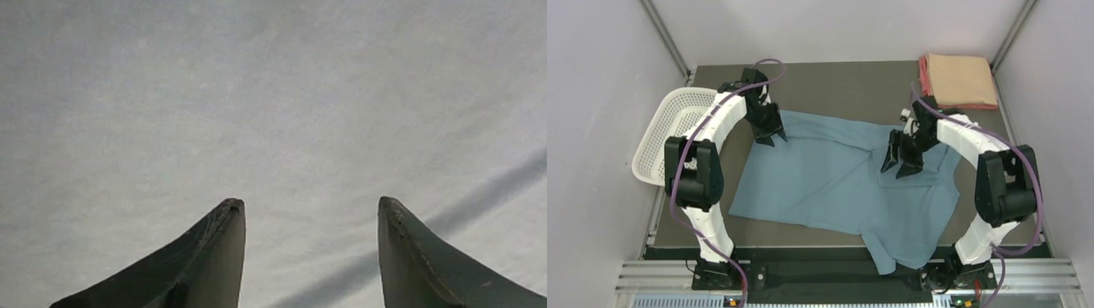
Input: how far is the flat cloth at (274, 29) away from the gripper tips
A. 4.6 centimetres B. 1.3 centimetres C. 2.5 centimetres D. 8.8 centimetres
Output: D.
